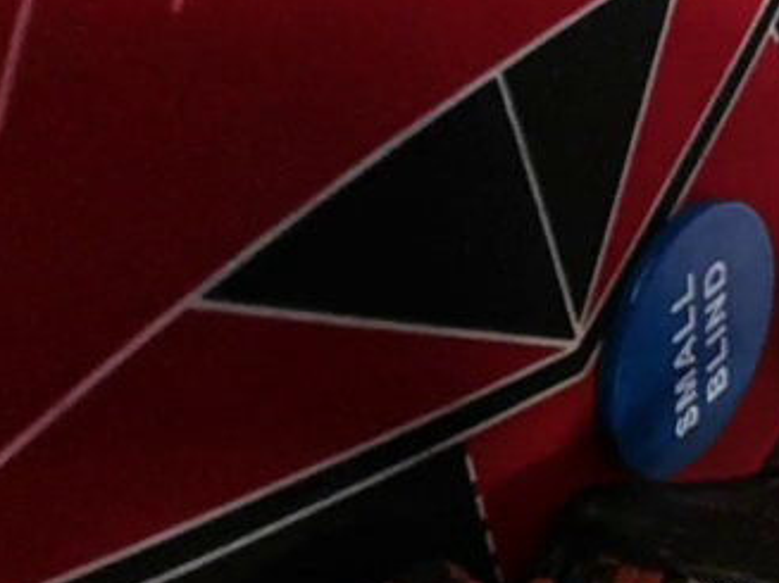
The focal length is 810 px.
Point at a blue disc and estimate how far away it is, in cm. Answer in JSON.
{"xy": [687, 336], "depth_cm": 12.8}
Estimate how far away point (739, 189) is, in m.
0.134
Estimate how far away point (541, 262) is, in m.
0.103
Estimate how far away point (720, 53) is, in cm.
11.9
